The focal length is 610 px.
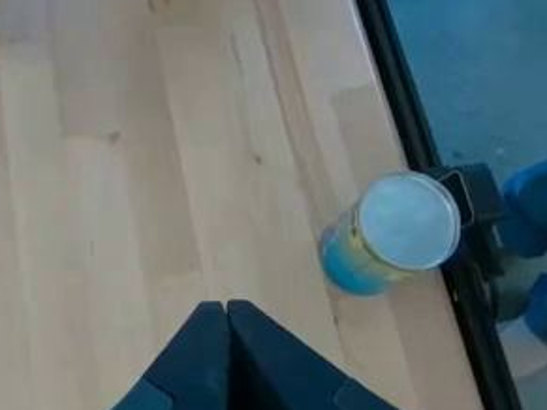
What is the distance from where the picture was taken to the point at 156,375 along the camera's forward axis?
0.243 ft

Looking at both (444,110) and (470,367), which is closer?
(470,367)

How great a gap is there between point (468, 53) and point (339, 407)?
1600 mm

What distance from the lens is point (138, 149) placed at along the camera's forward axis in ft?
1.65

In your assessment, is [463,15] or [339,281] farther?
[463,15]

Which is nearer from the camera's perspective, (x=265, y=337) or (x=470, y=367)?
(x=265, y=337)

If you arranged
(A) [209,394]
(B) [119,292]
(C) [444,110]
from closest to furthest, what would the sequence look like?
(A) [209,394]
(B) [119,292]
(C) [444,110]

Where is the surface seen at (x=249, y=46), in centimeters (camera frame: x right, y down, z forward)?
(-2.4, -14.2, 55.5)

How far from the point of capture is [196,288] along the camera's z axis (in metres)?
0.47

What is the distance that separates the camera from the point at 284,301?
0.48 meters

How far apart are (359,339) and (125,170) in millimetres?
231

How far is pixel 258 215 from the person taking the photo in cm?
50.4

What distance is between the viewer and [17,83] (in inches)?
19.72

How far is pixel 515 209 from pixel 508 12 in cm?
60.9

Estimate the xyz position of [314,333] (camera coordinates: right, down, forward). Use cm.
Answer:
(3.0, 10.0, 48.1)

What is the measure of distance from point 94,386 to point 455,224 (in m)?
0.28

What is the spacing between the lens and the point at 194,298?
0.47 meters

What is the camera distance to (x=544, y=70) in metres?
1.58

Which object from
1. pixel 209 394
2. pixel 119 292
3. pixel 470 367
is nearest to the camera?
pixel 209 394

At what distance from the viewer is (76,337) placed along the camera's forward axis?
1.455 ft

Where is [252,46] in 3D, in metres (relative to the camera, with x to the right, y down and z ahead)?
(-0.021, -0.142, 0.556)

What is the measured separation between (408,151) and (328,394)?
19.47 inches

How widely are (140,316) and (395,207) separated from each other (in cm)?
20.3
